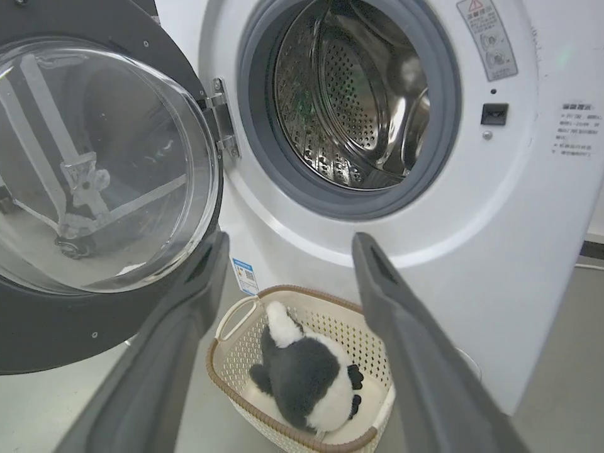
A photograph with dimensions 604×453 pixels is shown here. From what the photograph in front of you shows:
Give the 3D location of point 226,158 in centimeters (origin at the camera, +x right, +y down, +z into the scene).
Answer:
(-14.8, -13.3, 59.6)

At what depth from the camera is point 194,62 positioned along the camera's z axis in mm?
505

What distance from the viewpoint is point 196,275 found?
91mm

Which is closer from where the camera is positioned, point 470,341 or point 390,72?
point 470,341

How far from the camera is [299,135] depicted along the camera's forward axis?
2.047 ft

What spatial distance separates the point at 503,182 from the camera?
0.339 m

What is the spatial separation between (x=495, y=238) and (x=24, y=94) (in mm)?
557

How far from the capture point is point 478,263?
1.263ft

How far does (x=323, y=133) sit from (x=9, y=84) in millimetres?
561

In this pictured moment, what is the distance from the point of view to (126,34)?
40.1 cm

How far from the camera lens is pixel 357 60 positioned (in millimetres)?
704

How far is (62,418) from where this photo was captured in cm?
59.6

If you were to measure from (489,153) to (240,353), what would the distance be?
513 millimetres

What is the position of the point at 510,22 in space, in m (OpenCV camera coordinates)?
(0.184, -0.180, 0.274)

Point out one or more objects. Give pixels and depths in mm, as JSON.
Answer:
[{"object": "door", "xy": [38, 333], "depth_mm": 342}]

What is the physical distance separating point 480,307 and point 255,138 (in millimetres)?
422

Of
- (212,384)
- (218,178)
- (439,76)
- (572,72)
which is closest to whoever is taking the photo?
(572,72)

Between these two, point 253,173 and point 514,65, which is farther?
point 253,173
